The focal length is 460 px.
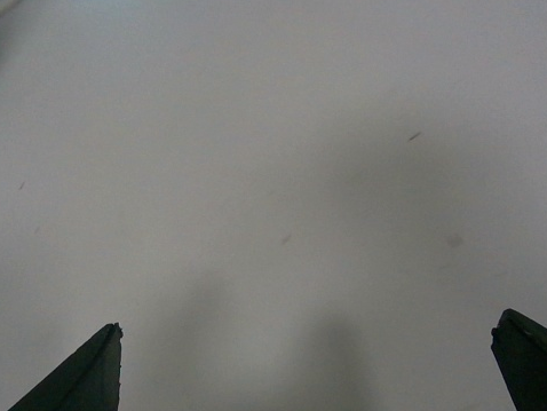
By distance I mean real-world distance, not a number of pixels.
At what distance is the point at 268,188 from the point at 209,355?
0.068m

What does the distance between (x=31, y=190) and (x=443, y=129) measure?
0.567ft

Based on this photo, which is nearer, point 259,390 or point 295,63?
point 259,390

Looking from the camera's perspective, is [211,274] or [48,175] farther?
[48,175]

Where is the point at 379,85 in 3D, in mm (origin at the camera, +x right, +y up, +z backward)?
(46, 53, -205)

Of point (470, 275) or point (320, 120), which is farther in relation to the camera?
point (320, 120)

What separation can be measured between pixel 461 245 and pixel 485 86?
79mm

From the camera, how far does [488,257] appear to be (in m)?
0.161

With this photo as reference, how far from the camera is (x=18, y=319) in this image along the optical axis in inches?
6.17

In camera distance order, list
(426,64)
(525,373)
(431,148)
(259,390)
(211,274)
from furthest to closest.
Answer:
(426,64), (431,148), (211,274), (259,390), (525,373)

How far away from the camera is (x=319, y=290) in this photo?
0.159 m

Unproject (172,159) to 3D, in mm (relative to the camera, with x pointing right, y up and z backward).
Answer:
(-43, 19, -191)

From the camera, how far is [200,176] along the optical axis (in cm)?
18.6

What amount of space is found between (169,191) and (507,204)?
12.8 cm

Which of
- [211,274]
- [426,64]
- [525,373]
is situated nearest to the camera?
[525,373]

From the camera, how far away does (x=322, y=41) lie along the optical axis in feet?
0.725

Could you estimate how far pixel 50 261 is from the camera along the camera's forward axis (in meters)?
0.169

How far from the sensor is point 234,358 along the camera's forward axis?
0.485 ft

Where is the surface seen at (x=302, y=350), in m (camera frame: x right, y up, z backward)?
(0.009, -0.048, -0.148)

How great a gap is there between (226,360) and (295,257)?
0.044 m

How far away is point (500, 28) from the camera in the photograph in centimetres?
21.8

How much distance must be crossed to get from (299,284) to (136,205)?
0.073 meters

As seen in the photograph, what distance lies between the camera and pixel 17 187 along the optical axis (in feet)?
0.618
